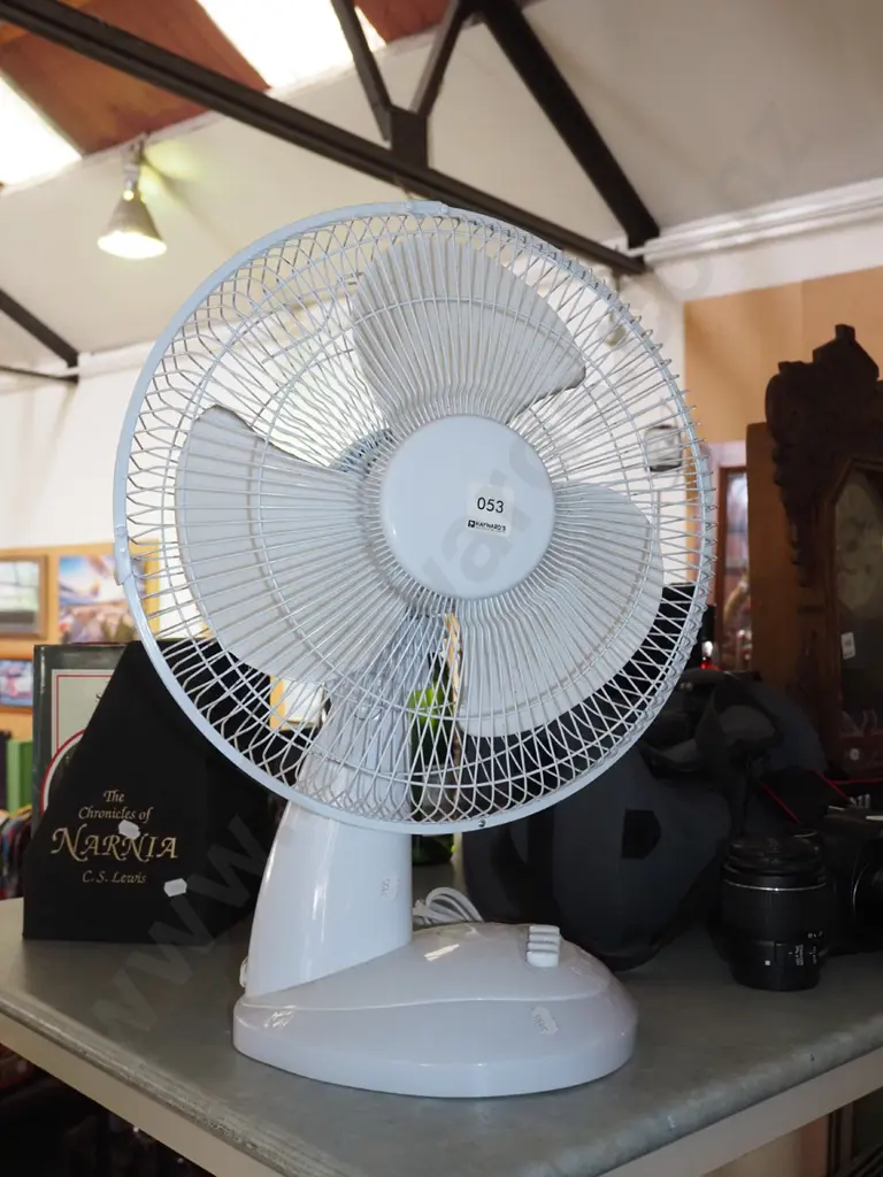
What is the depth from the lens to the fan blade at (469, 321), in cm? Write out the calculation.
Edges: (356, 351), (578, 351)
Physical size parallel to the image plane ≈ 11.6 cm
Size in the image = 578 − 356 = 222 px
Focal length ≈ 1220 px
Depth = focal length × physical size / size in the image = 1220 × 11.6 / 222 = 63.7 cm
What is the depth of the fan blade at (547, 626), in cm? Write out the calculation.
Edges: (640, 509), (467, 734)
Physical size parallel to the image plane ≈ 14.9 cm
Size in the image = √((640 − 467)² + (734 − 509)²) = 284 px
Depth = focal length × physical size / size in the image = 1220 × 14.9 / 284 = 64.0 cm
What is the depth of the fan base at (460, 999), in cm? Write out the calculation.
Edges: (232, 1011), (635, 1009)
Physical size parallel to the image plane ≈ 22.7 cm
Size in the image = √((635 − 232)² + (1011 − 1009)²) = 403 px
Depth = focal length × physical size / size in the image = 1220 × 22.7 / 403 = 68.7 cm
